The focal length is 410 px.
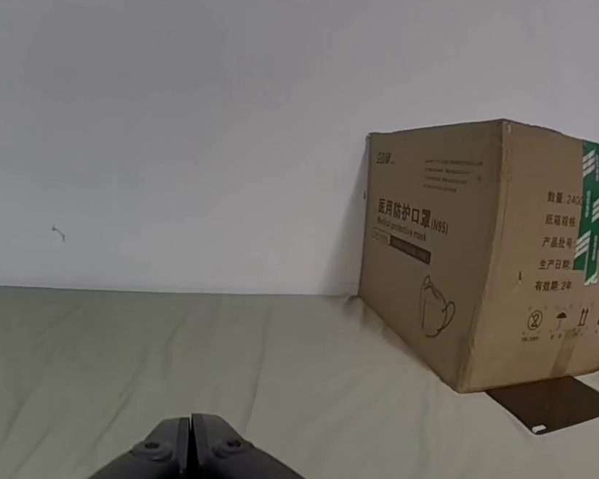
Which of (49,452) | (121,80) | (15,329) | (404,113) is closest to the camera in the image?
(49,452)

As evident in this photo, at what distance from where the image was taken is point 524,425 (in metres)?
0.614

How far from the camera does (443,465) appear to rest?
0.515 meters

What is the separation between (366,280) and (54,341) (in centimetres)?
86.1

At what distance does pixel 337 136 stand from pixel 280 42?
0.312 meters

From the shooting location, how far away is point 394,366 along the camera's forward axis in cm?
81.5

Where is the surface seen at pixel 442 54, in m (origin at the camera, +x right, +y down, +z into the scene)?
(0.468, -0.560, 1.179)

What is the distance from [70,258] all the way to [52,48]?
630 mm

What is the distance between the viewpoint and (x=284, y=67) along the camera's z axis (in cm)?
110.5

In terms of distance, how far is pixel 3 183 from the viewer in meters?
0.984

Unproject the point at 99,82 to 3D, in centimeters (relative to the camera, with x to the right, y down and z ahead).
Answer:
(-53.9, -44.7, 100.0)

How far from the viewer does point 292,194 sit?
1.182 m

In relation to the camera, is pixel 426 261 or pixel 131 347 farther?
pixel 426 261

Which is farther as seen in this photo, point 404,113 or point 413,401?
point 404,113

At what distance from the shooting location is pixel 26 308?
0.880 m

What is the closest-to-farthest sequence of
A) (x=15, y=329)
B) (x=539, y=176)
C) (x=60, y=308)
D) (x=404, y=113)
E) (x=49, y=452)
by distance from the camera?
(x=49, y=452) → (x=539, y=176) → (x=15, y=329) → (x=60, y=308) → (x=404, y=113)

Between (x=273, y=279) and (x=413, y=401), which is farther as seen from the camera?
(x=273, y=279)

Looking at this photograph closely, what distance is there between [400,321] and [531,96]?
3.037 feet

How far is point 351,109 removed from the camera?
1.169m

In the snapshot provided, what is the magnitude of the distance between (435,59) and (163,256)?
102.1 centimetres

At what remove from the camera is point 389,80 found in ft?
3.831

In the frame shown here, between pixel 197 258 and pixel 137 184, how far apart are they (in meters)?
0.270

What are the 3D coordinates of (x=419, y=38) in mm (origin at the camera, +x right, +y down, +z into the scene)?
(391, -602, 1156)
